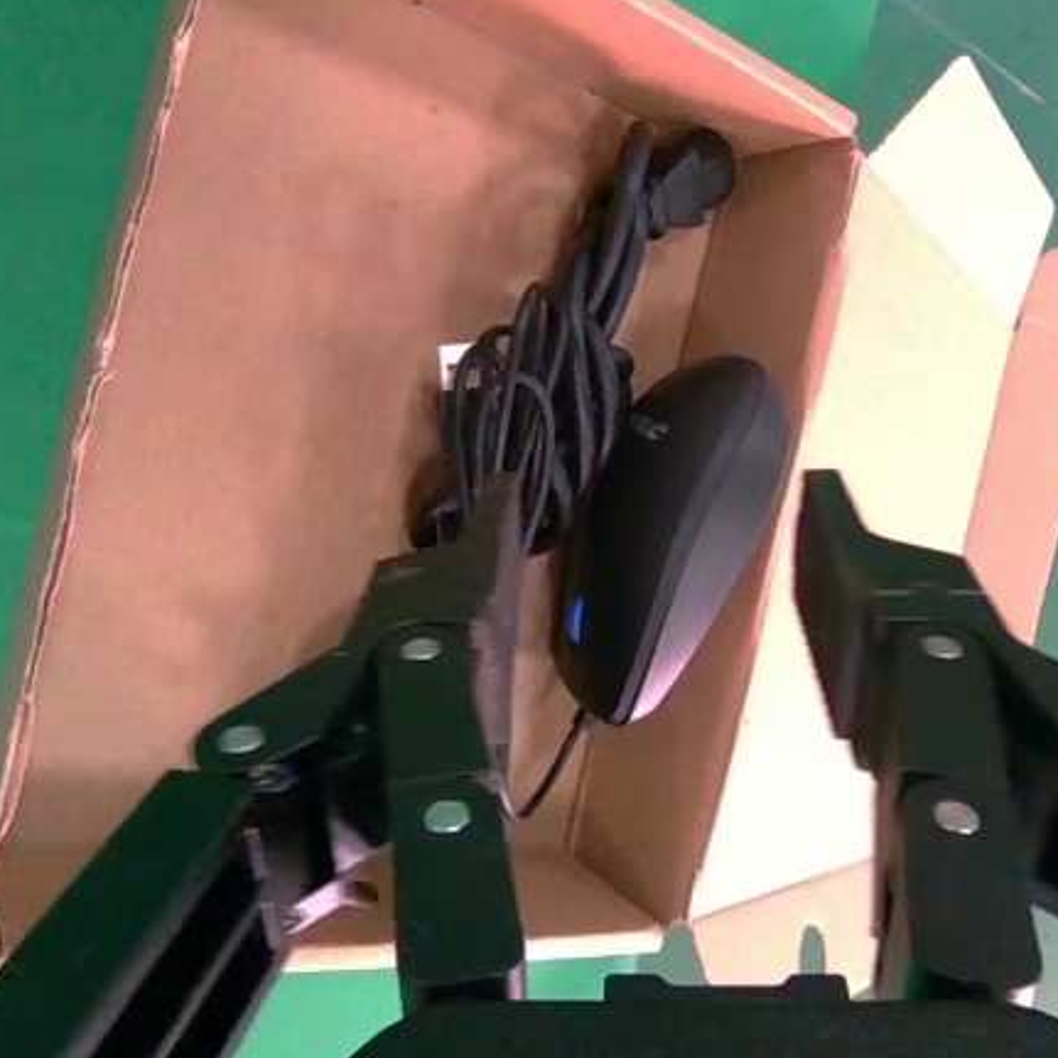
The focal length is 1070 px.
**Question:** Determine whether the black mouse at column 668, row 526 is wider than 4.2 inches.
**Answer:** Nope.

**Question:** How long is the black mouse at column 668, row 526, measured along its longest visible side? No need to be exact.
**Answer:** About 4 inches.

**Question:** At what distance from the camera does the black mouse at column 668, row 526 appear? No need to be exact.
**Answer:** About 11 inches.

